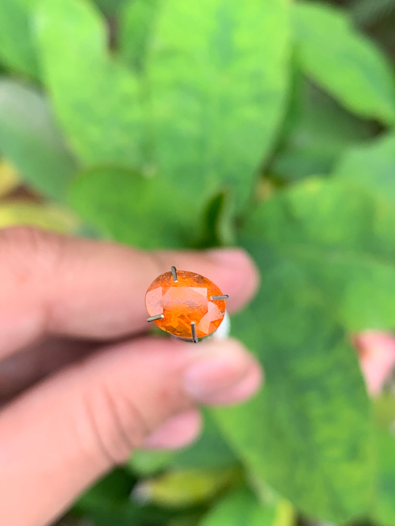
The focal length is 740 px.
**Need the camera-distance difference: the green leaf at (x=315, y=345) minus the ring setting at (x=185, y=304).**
5.3 centimetres

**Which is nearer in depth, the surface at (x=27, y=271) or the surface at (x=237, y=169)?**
The surface at (x=27, y=271)

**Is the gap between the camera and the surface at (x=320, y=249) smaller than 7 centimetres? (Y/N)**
N

